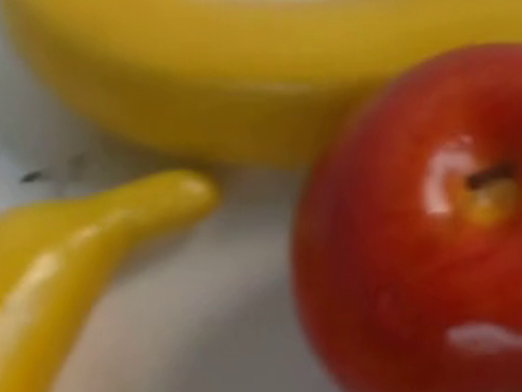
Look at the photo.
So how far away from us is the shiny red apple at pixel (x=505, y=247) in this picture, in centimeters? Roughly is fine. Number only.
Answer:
18
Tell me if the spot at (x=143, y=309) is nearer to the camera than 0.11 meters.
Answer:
No
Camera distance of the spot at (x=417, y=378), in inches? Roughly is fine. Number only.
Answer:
7
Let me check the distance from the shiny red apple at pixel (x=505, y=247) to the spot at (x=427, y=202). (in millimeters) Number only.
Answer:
16
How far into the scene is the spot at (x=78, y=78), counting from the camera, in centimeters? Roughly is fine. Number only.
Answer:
26
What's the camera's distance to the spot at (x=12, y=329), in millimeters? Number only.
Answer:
237
